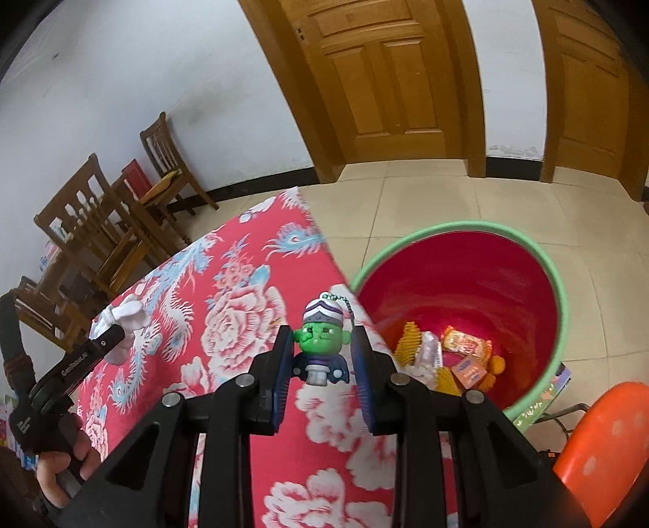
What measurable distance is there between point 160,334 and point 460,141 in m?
1.57

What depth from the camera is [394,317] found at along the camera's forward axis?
0.37m

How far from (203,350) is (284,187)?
1525mm

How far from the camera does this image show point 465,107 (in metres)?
0.88

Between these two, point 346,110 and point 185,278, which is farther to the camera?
point 346,110

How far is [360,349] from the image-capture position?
9.7 cm

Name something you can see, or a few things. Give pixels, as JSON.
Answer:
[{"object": "orange stool", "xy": [600, 442]}]

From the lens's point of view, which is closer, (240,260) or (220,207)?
(240,260)

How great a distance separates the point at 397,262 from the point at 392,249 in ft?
0.07

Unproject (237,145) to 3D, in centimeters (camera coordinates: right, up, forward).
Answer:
(-56.5, 81.8, 143.9)

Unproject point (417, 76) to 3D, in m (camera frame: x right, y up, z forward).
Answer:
(0.497, 1.009, 0.943)

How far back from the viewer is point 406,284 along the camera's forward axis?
1.097 feet

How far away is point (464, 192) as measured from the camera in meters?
1.04

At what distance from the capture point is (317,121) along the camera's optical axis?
123.3 cm

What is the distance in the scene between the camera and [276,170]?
1535 millimetres

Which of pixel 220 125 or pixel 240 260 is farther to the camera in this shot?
pixel 220 125

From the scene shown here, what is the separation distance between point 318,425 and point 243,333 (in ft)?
0.41

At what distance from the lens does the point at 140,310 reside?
21.2 centimetres
